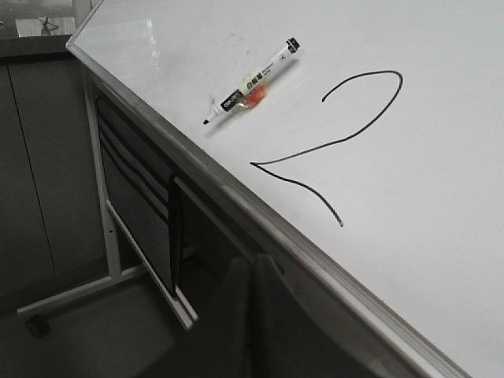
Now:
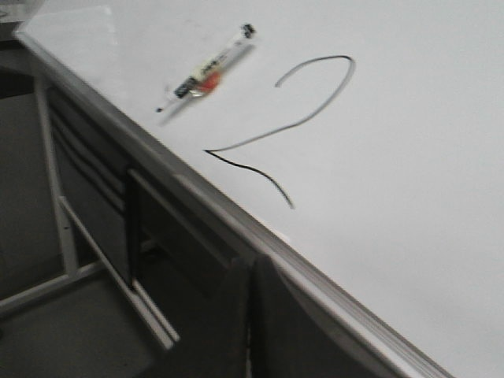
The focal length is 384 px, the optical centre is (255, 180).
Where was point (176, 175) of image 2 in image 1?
[223, 187]
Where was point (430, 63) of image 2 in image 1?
[487, 77]
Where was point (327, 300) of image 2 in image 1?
[379, 321]
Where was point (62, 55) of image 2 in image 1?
[112, 68]
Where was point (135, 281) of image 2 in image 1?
[176, 287]
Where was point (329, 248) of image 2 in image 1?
[379, 267]
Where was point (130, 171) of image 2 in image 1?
[175, 179]
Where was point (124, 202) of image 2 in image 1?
[168, 210]
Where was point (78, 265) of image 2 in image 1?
[121, 268]
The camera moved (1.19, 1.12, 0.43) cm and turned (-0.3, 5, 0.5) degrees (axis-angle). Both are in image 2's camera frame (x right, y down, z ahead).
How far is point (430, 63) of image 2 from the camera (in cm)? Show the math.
Match in image 1: (487, 77)
Lens distortion: small
With the camera's turn undone = (487, 77) rotated by (0.3, -5, -0.5) degrees = (443, 78)
Shift in y = 78 - 63 = 15 px
Pixels from centre = 78 - 180 = -102 px
Depth = (focal length * move down - pixels from centre * move ahead) / shift = (384 * 1.12 - (-102) * 0.43) / 15 = (430.08 - (-43.86)) / 15 = 473.94 / 15 = 31.6 cm
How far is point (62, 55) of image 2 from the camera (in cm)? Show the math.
Match in image 1: (112, 68)
Lens distortion: small
With the camera's turn undone = (112, 68) rotated by (0.3, -5, -0.5) degrees = (71, 63)
Shift in x = 71 - 62 = 9 px, too small to triangulate
Estimated depth ~ 65.8 cm
